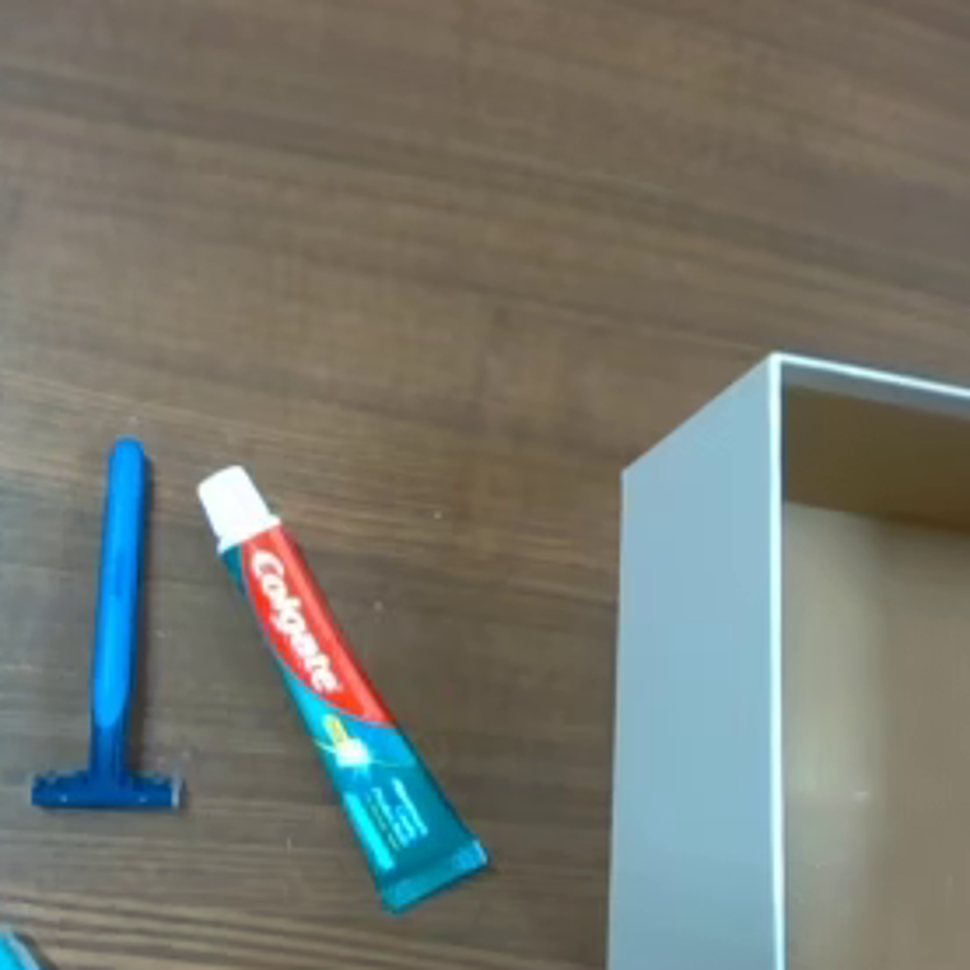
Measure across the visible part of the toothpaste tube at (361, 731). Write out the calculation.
Actual size ≈ 14.3 cm
Endpoints: (230, 470), (439, 887)
Size in pixels = √((439 - 230)² + (887 - 470)²) = 466 px
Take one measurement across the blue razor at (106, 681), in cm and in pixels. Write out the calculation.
Actual size ≈ 9.8 cm
Endpoints: (106, 485), (106, 807)
Size in pixels = 807 - 485 = 322 px
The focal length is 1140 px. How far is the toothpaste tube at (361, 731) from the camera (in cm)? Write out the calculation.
Distance from the camera = focal length · actual size / size in pixels = 1140 · 14.3 / 466 = 35.0 cm
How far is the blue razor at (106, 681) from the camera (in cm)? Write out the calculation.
Distance from the camera = focal length · actual size / size in pixels = 1140 · 9.8 / 322 = 34.7 cm
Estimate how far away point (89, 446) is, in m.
0.362
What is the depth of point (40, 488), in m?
0.354
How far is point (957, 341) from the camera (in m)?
0.465
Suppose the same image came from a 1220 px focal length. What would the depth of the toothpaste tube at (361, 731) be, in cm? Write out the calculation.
Distance from the camera = focal length · actual size / size in pixels = 1220 · 14.3 / 466 = 37.4 cm
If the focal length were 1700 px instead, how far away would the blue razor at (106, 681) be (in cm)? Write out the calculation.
Distance from the camera = focal length · actual size / size in pixels = 1700 · 9.8 / 322 = 51.7 cm
